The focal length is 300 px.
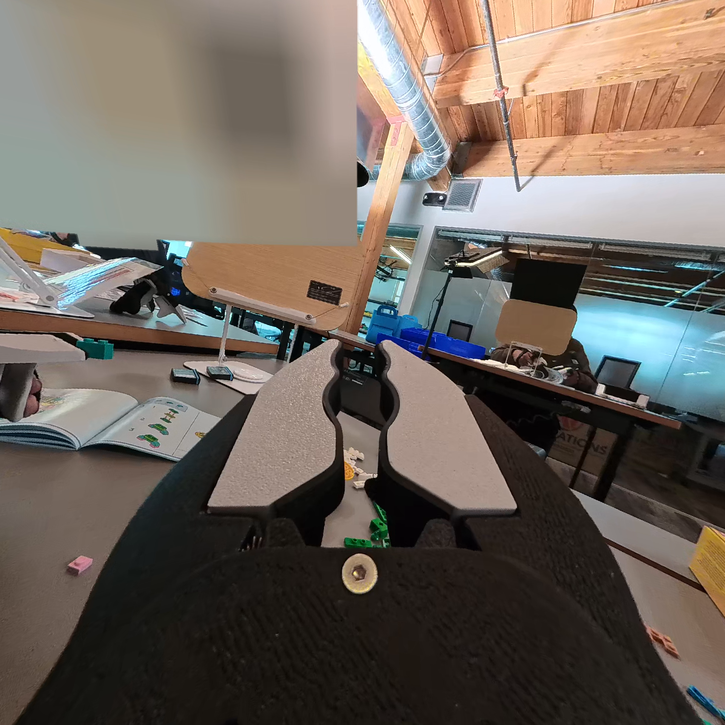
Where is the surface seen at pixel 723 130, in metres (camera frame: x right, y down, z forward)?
(3.187, -2.047, 2.687)

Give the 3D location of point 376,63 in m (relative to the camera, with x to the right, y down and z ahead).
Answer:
(0.095, -2.066, 2.103)

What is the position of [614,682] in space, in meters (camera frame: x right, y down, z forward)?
(0.033, 0.042, 0.040)

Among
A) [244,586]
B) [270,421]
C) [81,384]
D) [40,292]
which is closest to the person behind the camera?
[244,586]

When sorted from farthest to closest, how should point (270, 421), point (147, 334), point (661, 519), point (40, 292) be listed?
point (661, 519) > point (147, 334) > point (40, 292) > point (270, 421)

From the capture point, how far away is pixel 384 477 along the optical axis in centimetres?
7.3

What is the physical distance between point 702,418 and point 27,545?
4.293 metres

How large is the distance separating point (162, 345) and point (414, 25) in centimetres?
350.9

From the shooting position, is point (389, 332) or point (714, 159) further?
point (714, 159)

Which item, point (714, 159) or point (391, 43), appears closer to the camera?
point (391, 43)

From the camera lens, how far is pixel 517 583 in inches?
1.93

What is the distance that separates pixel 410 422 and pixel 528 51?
3.647 metres

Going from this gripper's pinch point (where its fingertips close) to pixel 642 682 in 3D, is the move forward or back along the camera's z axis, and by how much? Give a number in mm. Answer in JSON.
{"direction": "back", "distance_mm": 103}

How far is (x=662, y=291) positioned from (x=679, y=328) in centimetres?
39.7

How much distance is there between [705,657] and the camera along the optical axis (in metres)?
0.254

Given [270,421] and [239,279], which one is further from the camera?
[239,279]

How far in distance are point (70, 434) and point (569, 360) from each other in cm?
220.0

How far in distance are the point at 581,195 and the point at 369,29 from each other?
2.717 m

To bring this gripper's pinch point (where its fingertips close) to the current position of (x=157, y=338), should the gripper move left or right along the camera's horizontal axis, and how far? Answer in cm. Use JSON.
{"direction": "left", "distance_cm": 44.7}

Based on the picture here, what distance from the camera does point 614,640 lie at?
46 millimetres

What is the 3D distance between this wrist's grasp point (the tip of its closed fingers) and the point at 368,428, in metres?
0.449

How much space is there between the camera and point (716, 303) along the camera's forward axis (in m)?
2.801

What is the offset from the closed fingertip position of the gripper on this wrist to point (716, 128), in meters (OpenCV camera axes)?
(3.152, -2.074, 2.563)

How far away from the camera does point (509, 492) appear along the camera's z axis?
6.7cm

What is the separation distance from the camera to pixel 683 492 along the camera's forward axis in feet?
10.846

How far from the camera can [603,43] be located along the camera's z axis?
2.167 m

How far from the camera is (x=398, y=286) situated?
178.15 inches
